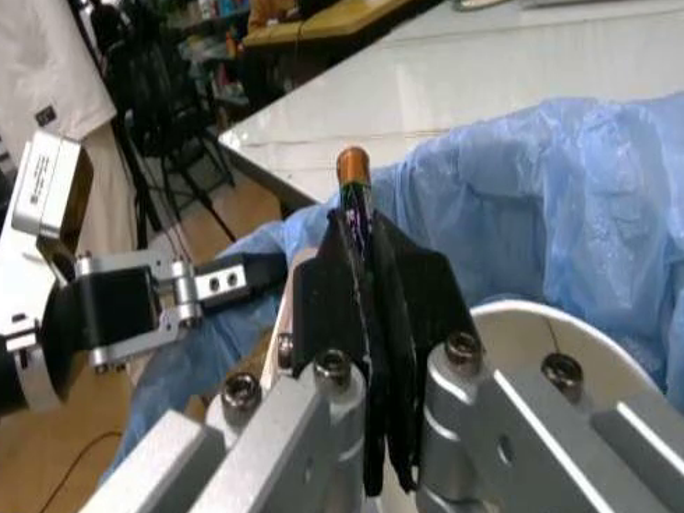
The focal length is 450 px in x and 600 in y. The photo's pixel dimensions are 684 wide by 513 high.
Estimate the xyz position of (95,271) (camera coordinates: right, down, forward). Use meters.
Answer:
(-0.122, 0.005, 0.215)

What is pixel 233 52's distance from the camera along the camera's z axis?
305.7cm

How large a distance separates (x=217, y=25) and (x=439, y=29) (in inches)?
107.99

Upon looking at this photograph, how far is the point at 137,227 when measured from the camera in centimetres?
141.0

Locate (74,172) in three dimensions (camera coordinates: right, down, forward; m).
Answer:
(-0.142, -0.034, 0.229)

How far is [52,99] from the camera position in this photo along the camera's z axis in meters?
1.180

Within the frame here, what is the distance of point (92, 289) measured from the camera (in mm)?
212

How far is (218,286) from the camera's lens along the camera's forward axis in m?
0.248

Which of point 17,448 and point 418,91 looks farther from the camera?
point 17,448

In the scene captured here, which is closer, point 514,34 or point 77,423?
point 514,34

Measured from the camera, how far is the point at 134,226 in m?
1.397

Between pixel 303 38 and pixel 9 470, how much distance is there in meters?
1.749

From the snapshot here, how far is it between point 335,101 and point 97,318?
676 mm

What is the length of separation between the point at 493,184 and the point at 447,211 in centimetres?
2.8

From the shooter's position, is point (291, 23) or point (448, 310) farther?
point (291, 23)

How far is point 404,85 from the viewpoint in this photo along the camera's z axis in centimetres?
76.0

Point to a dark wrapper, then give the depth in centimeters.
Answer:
[356, 202], 14.0 centimeters

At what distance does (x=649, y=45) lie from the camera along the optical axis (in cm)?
55.3
